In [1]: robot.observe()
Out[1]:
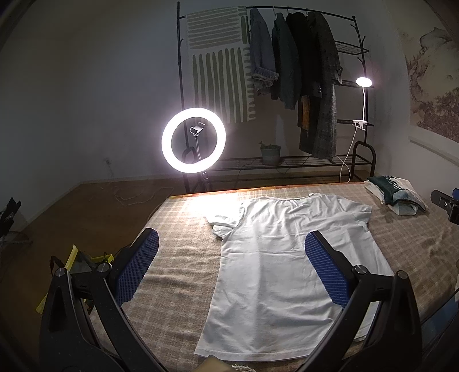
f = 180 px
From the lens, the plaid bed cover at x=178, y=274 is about 34.8 centimetres away.
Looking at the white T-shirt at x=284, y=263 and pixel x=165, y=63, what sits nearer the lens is the white T-shirt at x=284, y=263.
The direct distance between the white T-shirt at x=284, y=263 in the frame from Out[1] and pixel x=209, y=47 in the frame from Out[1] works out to 125.8 centimetres.
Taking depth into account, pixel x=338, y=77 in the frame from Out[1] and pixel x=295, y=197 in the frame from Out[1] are 76.8 centimetres apart.
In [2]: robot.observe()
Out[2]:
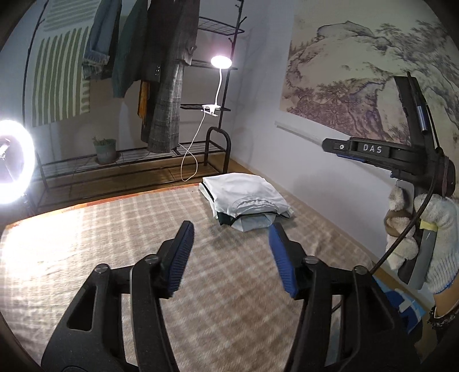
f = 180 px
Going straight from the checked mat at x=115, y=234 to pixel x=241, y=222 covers 34.6 centimetres.
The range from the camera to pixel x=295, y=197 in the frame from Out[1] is 59.9 centimetres.
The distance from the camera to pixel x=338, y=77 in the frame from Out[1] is 72.9 centimetres.
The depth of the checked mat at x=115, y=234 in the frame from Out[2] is 37.2 centimetres.
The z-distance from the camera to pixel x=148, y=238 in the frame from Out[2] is 39.2 centimetres.
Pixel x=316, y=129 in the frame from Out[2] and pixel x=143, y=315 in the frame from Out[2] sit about 116.8 centimetres from each other.
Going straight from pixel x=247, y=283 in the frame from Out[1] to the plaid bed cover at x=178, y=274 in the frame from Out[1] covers 15.7 centimetres.
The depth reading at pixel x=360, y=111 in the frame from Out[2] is 71.3 centimetres.
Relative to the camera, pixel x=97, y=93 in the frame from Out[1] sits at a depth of 139.7 centimetres.
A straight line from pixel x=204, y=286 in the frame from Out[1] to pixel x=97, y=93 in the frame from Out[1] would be 218.5 centimetres long.
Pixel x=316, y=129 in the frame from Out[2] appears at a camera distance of 98.6 centimetres.
